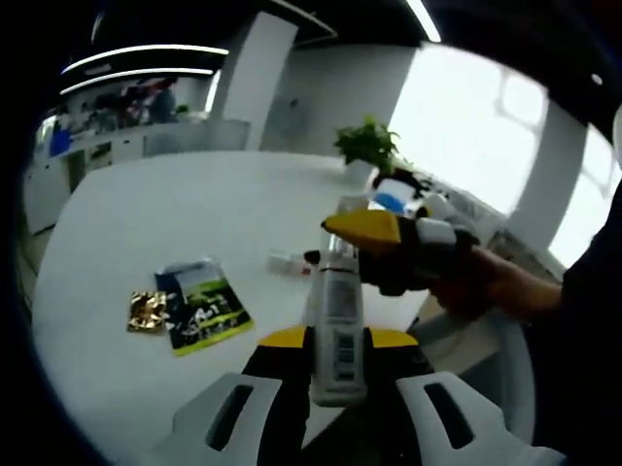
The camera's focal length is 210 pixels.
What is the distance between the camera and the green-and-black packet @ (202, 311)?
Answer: 22.4 cm.
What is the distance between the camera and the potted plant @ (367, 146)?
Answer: 93.7 cm.
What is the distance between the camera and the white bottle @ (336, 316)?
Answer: 10.5 cm.
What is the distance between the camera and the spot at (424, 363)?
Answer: 6.7 cm.
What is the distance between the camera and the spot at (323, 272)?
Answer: 12.4 cm.
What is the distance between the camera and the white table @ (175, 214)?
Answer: 37.8 cm.
